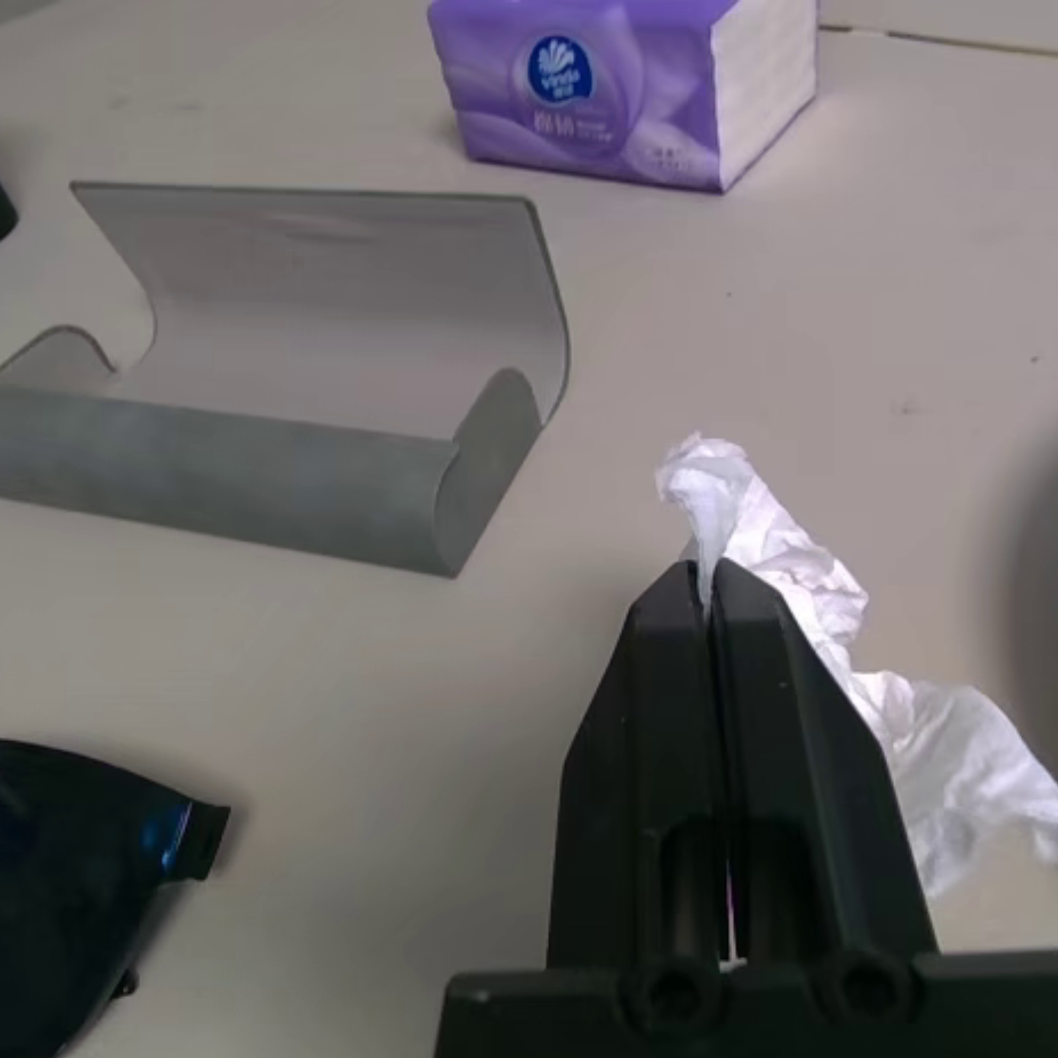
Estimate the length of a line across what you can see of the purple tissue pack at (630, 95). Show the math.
Real size ≈ 14.6 cm
Edges: (451, 95), (812, 95)
Apparent size = 812 - 451 = 361 px
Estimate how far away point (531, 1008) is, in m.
0.061
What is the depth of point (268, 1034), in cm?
14.7
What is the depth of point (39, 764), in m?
0.160
